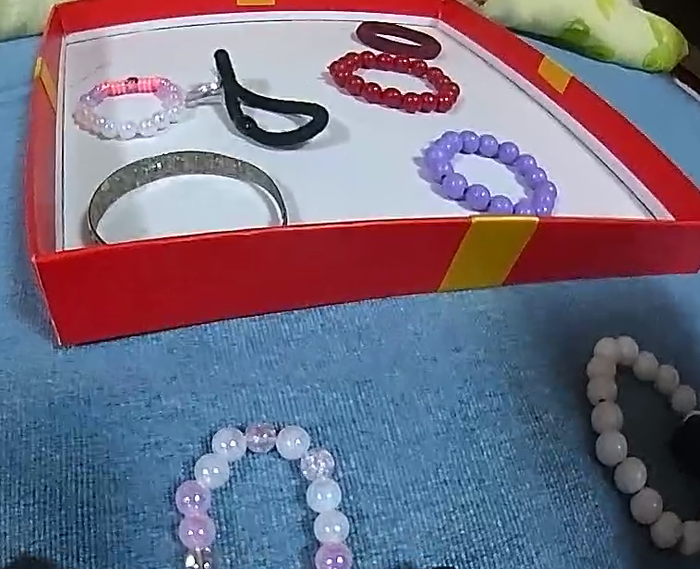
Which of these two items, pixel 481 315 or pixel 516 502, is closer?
pixel 516 502

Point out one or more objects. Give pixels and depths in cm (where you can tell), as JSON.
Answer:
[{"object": "pink-and-clear glass bead bracelet", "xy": [263, 535]}, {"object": "white floor", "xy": [377, 174], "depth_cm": 21.4}, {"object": "small pink-and-white bead bracelet", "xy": [129, 105]}, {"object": "black elastic hair tie", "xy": [268, 105]}, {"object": "red bead bracelet", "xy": [392, 79]}, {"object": "silver metal bangle", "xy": [189, 198]}]

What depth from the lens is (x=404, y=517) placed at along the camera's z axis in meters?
0.121

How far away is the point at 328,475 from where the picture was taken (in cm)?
12.3

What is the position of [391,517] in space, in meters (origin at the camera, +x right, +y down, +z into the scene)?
(0.011, 0.051, 0.120)

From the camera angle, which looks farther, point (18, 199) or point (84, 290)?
point (18, 199)

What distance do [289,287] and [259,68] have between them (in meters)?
0.170

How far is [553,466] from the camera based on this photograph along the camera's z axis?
139 millimetres

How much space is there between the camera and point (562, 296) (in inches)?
7.44

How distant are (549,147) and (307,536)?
0.751 feet

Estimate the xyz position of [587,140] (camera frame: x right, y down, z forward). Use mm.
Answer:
(132, -83, 287)

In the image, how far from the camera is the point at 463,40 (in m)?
0.369

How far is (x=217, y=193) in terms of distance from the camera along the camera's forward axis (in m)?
0.189

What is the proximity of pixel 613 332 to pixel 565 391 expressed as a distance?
40 millimetres

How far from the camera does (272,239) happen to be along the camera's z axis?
137mm

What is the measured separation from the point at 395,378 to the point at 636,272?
0.125 metres

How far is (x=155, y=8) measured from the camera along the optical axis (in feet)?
1.036

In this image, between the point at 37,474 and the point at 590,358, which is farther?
the point at 590,358
